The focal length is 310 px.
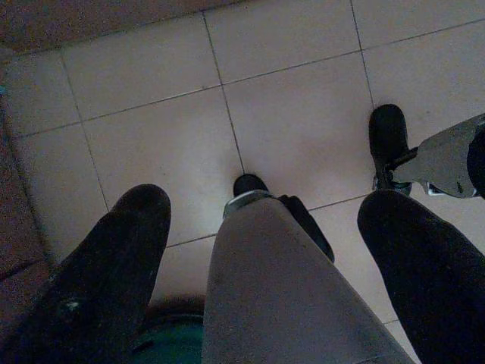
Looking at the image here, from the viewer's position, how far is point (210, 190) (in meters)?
0.626

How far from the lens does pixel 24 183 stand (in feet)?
1.999

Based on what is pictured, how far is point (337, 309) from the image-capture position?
11.0 centimetres

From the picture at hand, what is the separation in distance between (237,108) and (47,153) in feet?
1.266

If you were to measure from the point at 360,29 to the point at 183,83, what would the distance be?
1.189ft

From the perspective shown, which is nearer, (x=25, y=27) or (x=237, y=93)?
(x=25, y=27)

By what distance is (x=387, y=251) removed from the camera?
0.289 feet

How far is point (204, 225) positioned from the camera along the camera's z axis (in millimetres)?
631

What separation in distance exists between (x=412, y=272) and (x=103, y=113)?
63.4 cm

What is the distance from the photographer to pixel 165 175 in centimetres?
62.1

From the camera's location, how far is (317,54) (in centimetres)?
59.9

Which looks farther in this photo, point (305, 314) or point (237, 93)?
point (237, 93)

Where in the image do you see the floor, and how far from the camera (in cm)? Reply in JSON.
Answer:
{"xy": [303, 120], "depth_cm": 61.3}

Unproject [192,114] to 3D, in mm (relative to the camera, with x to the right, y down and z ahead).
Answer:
(-101, -129, 607)

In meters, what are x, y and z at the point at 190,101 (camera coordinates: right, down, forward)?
(-0.105, -0.154, 0.604)

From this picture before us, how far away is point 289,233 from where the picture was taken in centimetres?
17.2

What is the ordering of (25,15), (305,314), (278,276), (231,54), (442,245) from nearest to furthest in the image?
(442,245) < (305,314) < (278,276) < (25,15) < (231,54)

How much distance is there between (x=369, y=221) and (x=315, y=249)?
61 millimetres
